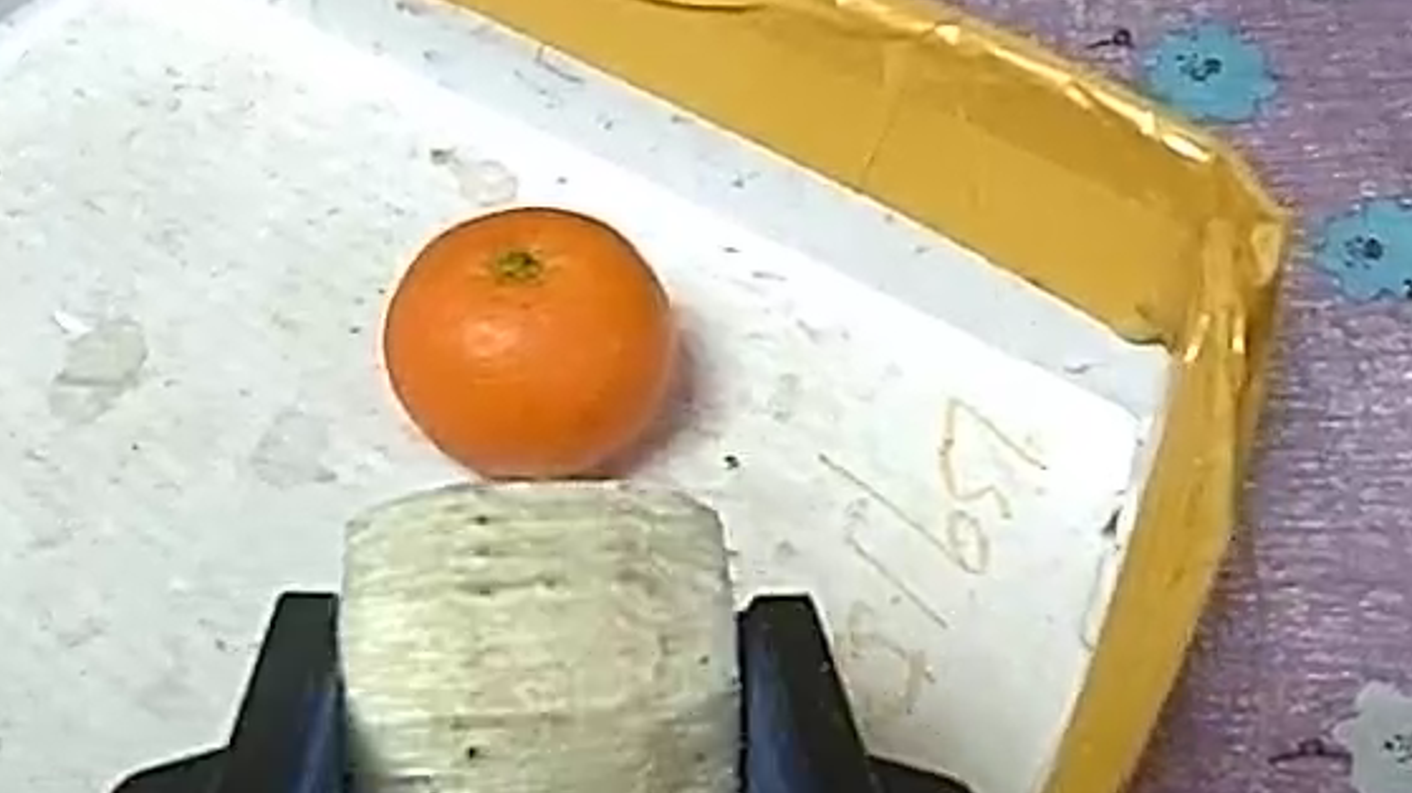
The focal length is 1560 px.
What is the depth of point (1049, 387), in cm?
19.5
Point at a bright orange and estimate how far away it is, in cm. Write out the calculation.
Location: (529, 329)
Endpoints: (382, 342), (673, 342)
Span in the image = 673 − 382 = 291 px
Physical span ≈ 3.4 cm
Depth = focal length × physical span ÷ span in the image = 1560 × 3.4 ÷ 291 = 18.2 cm
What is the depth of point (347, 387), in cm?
20.6
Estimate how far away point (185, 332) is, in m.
0.215
